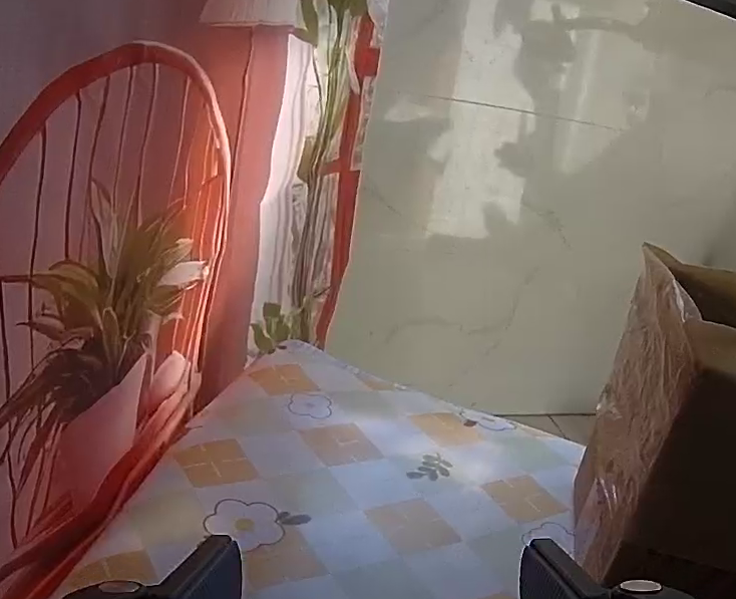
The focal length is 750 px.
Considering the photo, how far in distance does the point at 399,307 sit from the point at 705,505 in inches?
44.67

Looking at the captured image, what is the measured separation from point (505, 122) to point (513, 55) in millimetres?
132

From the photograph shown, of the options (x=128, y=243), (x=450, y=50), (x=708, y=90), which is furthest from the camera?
(x=708, y=90)

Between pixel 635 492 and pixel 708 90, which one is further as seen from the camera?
pixel 708 90

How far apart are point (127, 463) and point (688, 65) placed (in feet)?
4.475

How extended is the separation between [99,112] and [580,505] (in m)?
0.451

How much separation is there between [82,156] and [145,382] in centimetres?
24.4

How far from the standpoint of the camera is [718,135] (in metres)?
1.521

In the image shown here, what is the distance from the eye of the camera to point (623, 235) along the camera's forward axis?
157.0cm

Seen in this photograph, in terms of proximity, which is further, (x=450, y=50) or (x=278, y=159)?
(x=450, y=50)

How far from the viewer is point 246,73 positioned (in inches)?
25.79

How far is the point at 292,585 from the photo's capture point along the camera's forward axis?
46.0cm

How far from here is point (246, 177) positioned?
73.1cm

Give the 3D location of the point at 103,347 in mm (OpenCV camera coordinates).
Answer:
(-189, 32, 514)

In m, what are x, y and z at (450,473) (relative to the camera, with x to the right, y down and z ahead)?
(0.069, 0.143, 0.608)

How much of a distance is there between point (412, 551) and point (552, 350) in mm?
1207

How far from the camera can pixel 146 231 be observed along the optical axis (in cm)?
54.2

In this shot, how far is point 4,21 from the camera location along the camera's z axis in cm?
31.2

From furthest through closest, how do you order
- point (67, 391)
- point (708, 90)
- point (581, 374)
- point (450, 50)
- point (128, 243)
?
point (581, 374), point (708, 90), point (450, 50), point (128, 243), point (67, 391)

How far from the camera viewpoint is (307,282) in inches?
41.15

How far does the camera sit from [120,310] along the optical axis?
20.85 inches

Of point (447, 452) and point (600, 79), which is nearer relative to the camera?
point (447, 452)

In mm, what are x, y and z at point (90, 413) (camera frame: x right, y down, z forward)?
(-200, 79, 511)
